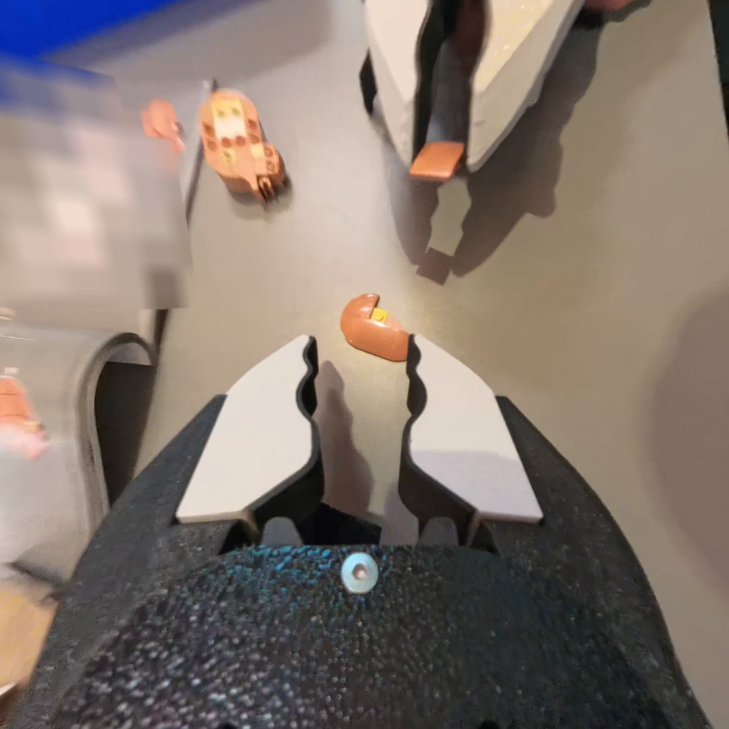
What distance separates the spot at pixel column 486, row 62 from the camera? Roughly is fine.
9 cm or so.
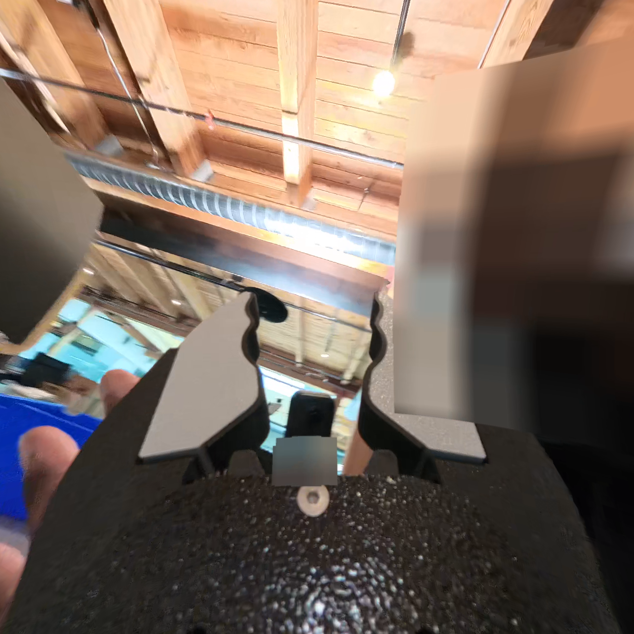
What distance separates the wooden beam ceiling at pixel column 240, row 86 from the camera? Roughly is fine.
225 cm or so.
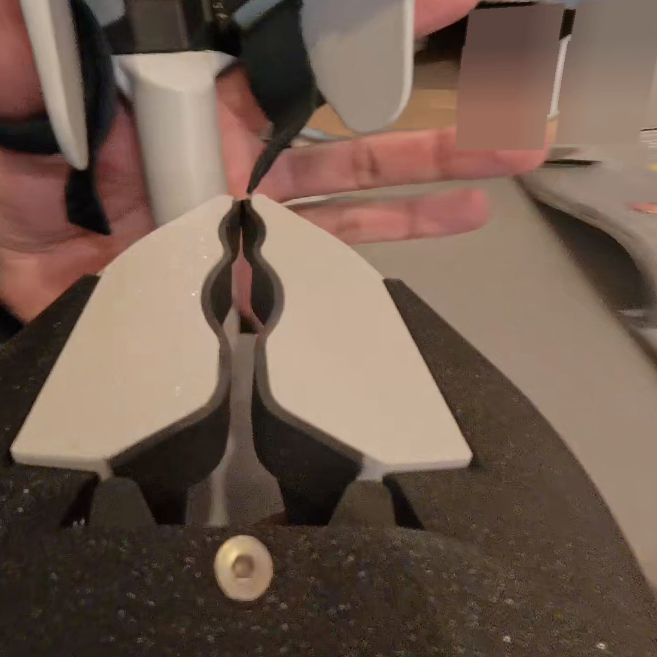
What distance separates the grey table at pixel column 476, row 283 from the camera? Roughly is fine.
27 cm or so.
